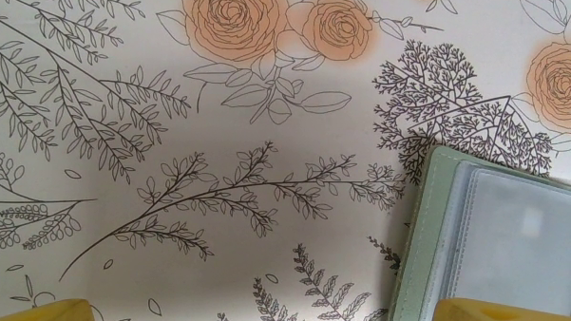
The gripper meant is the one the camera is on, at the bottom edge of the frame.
Quick sanity check: is the card holder at pixel (x=495, y=235) closer than 40 mm to the end effector tips? Return a boolean.
Answer: false
